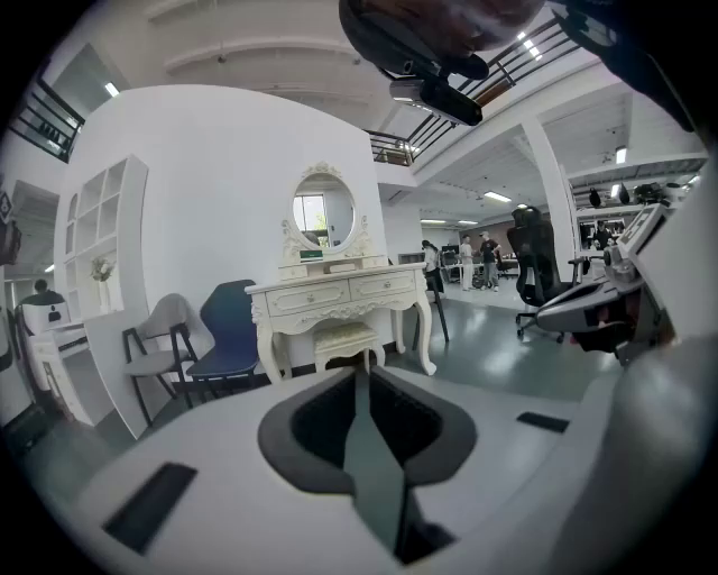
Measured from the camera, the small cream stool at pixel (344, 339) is 79.7 cm away.
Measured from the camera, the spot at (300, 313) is 69.9 cm away.
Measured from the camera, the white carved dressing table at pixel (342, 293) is 77.0 cm away.
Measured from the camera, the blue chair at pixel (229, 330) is 79.2 cm away.
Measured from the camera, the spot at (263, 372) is 96.5 cm away.
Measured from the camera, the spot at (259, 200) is 87.9 cm away.
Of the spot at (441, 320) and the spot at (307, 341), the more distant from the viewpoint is the spot at (441, 320).
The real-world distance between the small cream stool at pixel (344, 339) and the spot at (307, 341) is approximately 39.6 cm.
